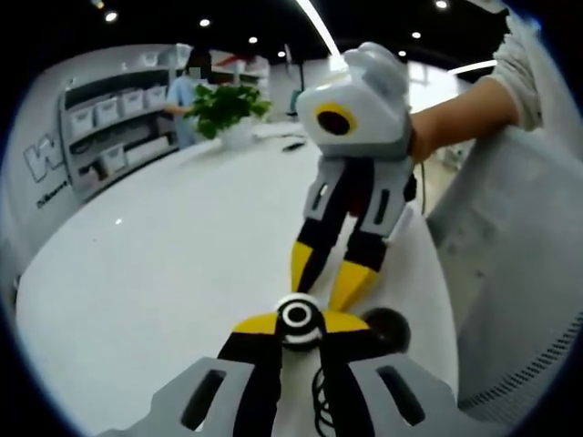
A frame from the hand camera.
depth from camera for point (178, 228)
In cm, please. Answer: 26.0
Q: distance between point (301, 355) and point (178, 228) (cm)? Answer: 25.2
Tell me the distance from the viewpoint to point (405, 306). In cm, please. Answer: 13.6
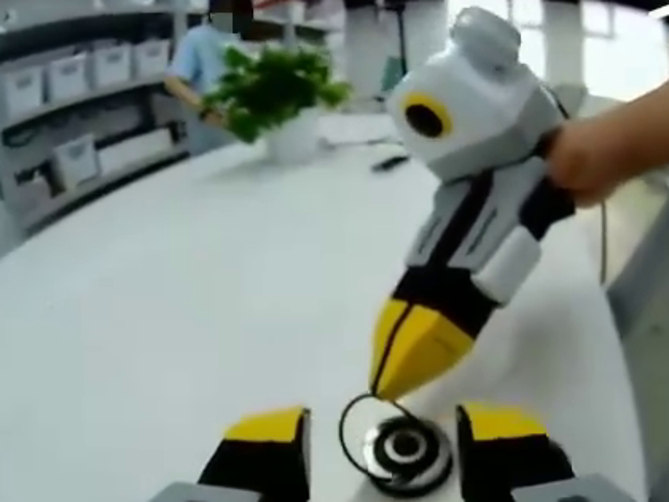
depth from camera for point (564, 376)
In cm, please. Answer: 16.7
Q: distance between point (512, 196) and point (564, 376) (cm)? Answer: 12.7
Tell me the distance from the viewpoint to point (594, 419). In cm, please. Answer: 13.3
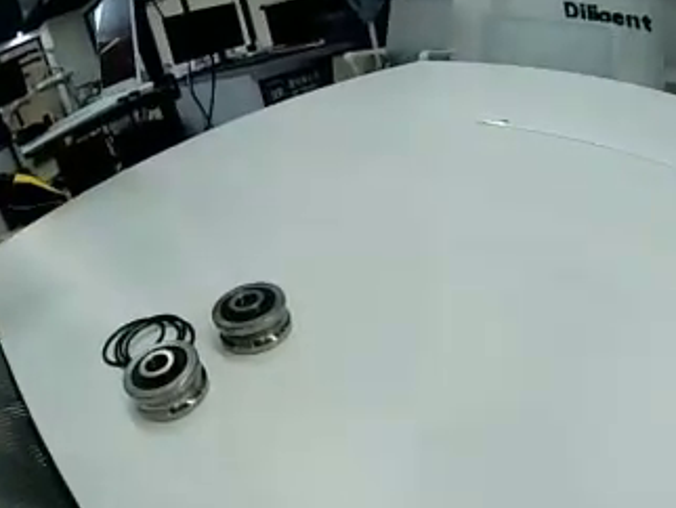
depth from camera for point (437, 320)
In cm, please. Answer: 23.0
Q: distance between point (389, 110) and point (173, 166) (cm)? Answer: 33.1
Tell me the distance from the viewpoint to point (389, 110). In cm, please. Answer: 66.3
